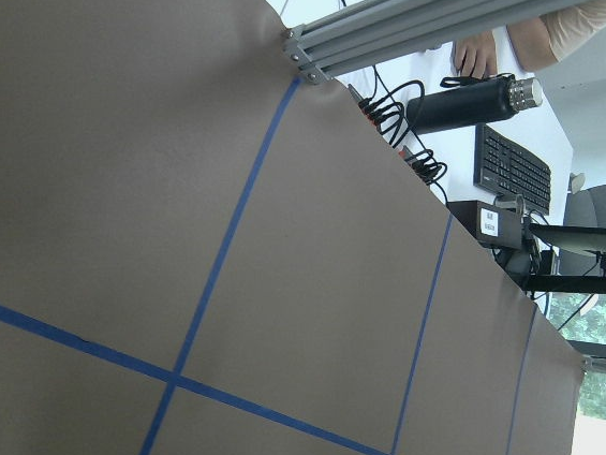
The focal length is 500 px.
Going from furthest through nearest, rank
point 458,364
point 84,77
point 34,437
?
point 458,364
point 84,77
point 34,437

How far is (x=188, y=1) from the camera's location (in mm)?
481

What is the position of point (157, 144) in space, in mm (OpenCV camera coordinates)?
(-135, -77, 455)

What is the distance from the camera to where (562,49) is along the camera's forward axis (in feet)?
4.447

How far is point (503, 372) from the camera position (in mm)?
983

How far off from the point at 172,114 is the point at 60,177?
12.2 centimetres

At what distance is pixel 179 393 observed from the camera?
468 millimetres

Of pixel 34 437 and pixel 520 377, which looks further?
pixel 520 377

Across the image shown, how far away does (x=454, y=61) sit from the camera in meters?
1.079

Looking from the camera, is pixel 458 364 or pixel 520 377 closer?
pixel 458 364

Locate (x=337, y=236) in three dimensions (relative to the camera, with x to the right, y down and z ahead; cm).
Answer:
(4.4, 1.2, 63.5)

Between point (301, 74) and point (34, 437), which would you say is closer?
point (34, 437)

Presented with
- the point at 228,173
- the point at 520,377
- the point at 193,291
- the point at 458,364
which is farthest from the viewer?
the point at 520,377

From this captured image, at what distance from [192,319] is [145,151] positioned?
0.540ft

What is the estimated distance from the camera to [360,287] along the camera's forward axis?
66.8 centimetres

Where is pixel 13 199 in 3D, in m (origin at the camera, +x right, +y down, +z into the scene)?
(-0.218, -0.021, 0.368)

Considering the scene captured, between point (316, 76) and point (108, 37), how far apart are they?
0.248 meters

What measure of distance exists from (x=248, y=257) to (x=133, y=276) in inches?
5.19

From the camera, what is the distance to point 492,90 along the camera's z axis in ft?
2.754

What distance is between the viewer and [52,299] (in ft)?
1.272

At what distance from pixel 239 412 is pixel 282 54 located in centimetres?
39.7

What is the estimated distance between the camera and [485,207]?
1.026m

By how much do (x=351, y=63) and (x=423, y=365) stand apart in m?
0.470
